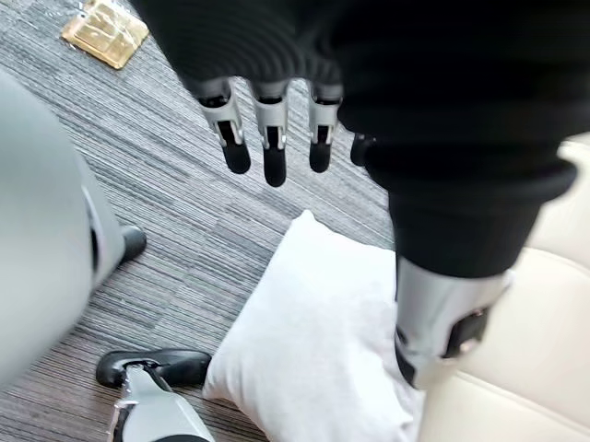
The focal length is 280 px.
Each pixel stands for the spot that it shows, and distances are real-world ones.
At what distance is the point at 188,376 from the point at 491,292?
0.584 meters

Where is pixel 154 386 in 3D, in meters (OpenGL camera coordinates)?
(-0.206, -0.219, -0.388)

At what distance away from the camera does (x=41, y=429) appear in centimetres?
45.1

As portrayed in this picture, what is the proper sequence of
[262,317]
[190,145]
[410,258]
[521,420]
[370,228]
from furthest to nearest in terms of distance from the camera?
[370,228], [190,145], [262,317], [521,420], [410,258]

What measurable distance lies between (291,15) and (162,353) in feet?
1.952

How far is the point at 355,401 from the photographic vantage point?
13.65 inches

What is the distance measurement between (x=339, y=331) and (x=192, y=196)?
1.296 ft

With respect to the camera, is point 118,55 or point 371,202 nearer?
point 118,55

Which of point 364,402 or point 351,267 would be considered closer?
point 364,402

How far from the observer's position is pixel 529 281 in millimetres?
382

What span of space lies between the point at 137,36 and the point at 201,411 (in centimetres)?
76.0

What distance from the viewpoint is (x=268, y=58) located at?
6.9 cm

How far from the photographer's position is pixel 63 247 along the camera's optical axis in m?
0.164

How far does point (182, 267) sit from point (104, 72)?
1.340 ft

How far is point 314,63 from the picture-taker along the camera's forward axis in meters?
0.066

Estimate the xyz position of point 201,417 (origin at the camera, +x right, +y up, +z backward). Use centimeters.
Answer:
(-19.5, -36.3, -53.7)

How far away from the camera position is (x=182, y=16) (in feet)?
0.200

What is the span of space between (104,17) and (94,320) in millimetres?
589

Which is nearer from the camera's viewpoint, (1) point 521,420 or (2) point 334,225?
(1) point 521,420

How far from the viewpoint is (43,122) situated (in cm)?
16.6

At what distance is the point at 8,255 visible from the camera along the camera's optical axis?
0.131m

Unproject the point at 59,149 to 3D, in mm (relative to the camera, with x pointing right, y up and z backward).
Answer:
(-149, 48, -171)

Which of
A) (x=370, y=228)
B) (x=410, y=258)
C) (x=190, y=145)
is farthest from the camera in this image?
(x=370, y=228)
